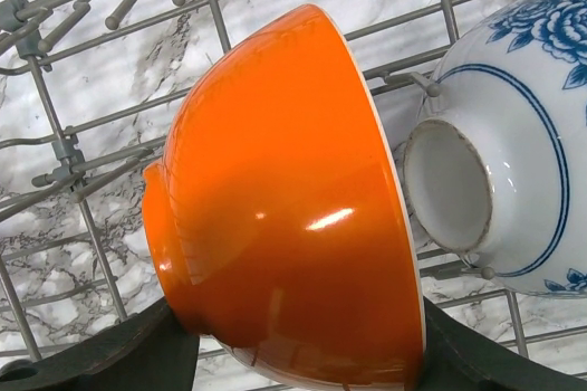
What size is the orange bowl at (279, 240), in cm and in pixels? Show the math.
Actual size ≈ 9.3 cm
Opposite edges: (228, 54), (323, 390)
Apparent size = √((323 - 228)² + (390 - 54)²) = 349 px
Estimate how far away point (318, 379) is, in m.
0.114
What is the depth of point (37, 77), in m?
0.237
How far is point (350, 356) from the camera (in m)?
0.106
